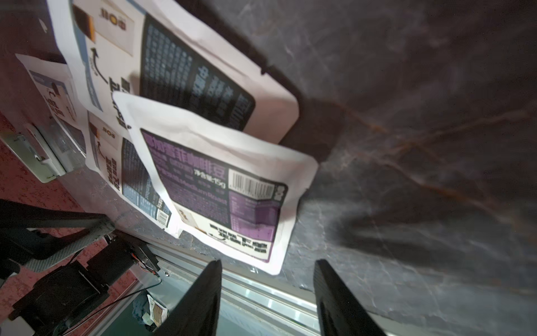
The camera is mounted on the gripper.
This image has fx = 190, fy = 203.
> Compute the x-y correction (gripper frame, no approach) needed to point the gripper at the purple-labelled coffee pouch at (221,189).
left: 0.023 meters / up: 0.035 meters
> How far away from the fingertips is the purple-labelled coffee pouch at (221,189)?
0.045 meters
